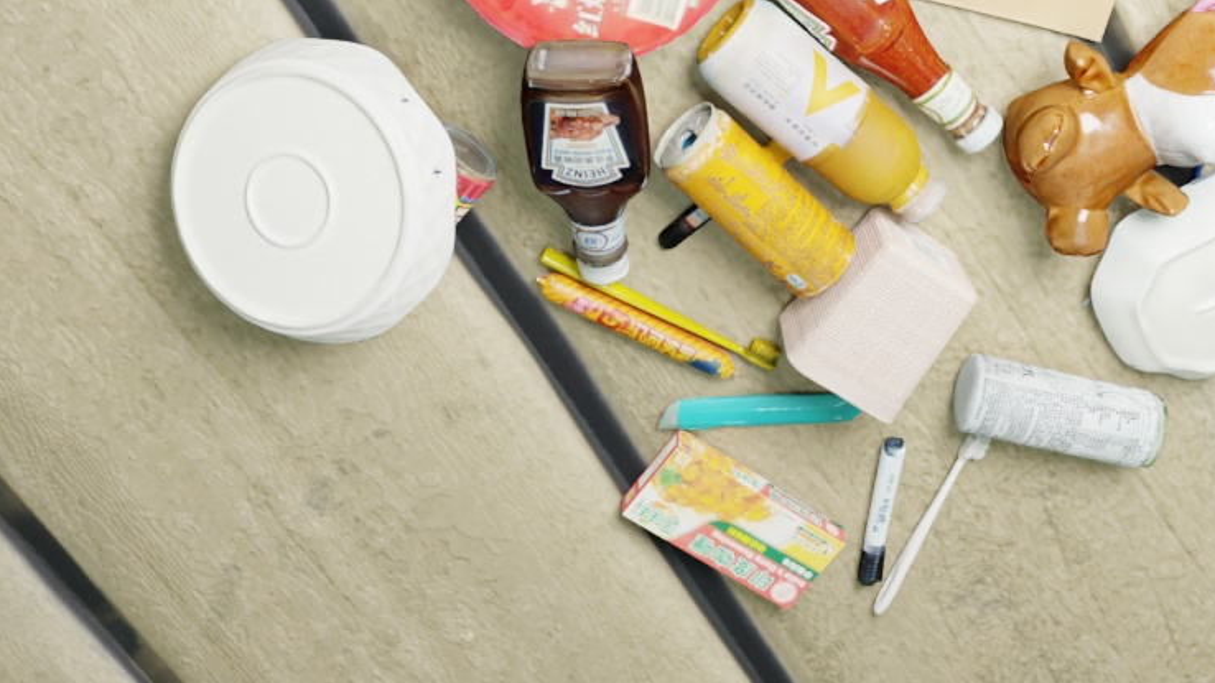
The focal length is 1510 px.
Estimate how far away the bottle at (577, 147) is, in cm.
99.2
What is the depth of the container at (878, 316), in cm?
105.0
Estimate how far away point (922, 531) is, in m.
1.154
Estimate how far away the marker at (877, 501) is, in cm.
115.5
